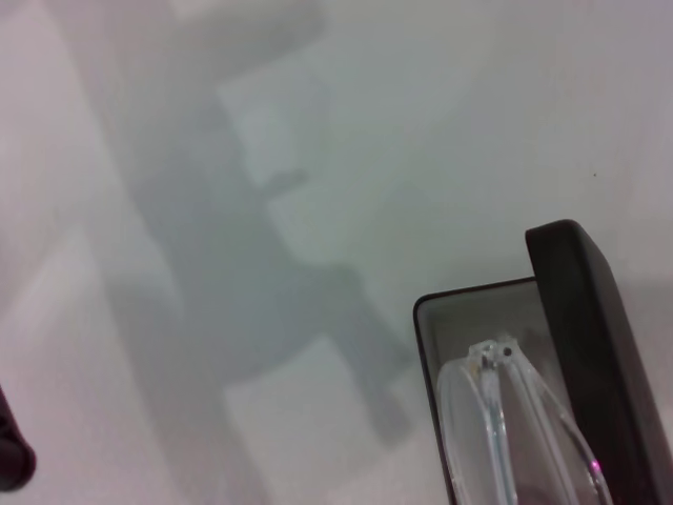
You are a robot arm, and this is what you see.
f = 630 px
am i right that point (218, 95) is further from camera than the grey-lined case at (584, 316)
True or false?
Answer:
True
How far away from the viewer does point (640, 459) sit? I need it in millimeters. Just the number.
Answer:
174
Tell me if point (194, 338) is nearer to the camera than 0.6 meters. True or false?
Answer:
True
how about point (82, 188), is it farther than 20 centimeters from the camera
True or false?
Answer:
True
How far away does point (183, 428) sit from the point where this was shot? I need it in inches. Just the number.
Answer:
10.3
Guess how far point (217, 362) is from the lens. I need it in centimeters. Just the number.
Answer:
27.1
